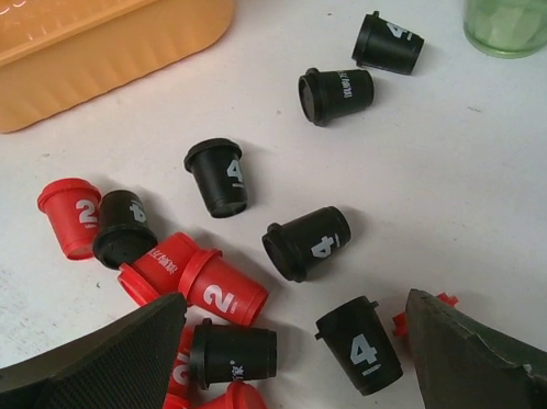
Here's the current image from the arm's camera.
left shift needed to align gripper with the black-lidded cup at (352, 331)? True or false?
false

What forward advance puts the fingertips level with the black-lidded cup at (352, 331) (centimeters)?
2.2 cm.

